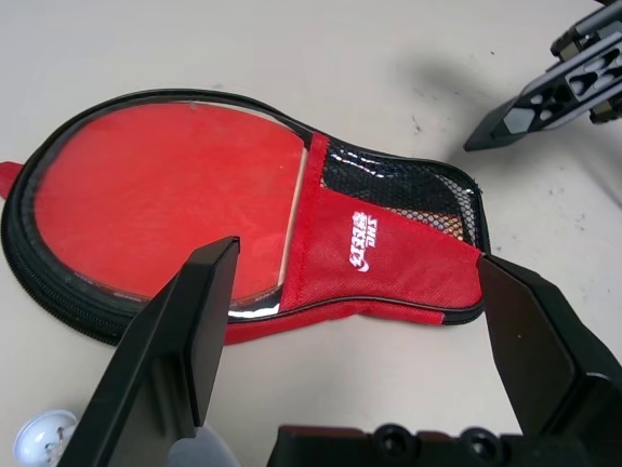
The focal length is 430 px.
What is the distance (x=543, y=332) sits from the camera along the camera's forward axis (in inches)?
3.46

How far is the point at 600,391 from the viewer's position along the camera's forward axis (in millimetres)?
75

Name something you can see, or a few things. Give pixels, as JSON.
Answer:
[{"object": "white logo", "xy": [366, 241]}]

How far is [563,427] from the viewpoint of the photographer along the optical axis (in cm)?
8.2

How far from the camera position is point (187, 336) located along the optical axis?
0.080m

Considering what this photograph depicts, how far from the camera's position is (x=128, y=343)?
79mm

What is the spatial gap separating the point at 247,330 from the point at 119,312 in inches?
2.31

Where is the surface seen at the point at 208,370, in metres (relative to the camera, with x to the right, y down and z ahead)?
(-0.023, 0.030, 0.094)

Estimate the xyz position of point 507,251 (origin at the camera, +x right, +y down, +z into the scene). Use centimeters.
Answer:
(13.3, 1.2, 28.3)

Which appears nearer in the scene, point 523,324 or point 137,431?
point 137,431

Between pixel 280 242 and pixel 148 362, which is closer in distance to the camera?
pixel 148 362

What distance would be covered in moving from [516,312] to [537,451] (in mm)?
47

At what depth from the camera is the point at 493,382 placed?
0.224 metres

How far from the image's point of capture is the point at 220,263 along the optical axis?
0.345ft

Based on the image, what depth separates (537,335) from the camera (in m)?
0.090
